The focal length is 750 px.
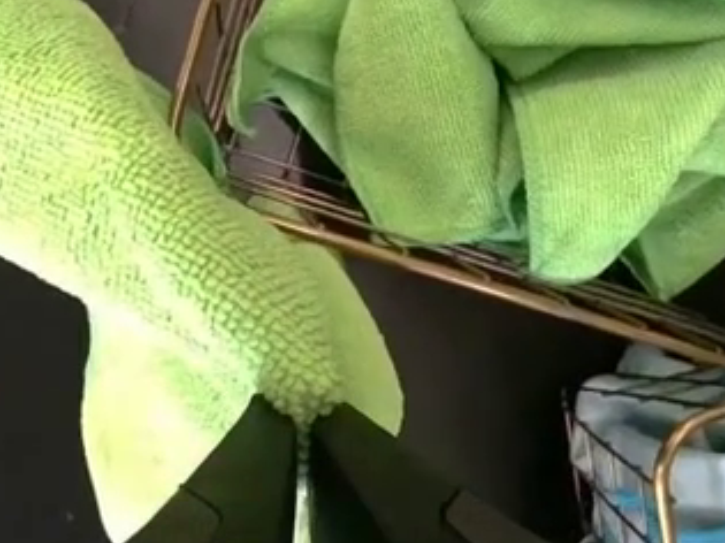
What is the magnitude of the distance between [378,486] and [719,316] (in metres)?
0.387

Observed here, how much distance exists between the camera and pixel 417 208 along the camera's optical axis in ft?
1.007

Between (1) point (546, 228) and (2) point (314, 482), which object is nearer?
(2) point (314, 482)

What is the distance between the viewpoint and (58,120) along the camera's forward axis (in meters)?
0.122

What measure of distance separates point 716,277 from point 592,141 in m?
0.165

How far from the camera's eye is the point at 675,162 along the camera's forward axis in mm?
291

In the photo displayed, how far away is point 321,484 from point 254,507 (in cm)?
2.1

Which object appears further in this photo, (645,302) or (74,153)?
(645,302)

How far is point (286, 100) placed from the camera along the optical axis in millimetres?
338

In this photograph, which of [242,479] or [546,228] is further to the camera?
[546,228]

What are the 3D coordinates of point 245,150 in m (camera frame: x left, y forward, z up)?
(0.056, 0.349, 0.057)

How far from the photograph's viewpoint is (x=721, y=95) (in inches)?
11.11

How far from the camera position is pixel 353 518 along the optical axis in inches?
2.99

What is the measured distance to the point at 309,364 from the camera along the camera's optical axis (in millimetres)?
105

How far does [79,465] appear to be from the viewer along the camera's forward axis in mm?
339

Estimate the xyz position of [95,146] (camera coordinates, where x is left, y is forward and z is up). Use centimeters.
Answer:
(4.5, 12.0, 2.1)

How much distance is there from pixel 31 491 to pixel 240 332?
284 millimetres

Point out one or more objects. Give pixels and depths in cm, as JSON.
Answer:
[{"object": "thick folded roll", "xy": [67, 132], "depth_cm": 12.1}]
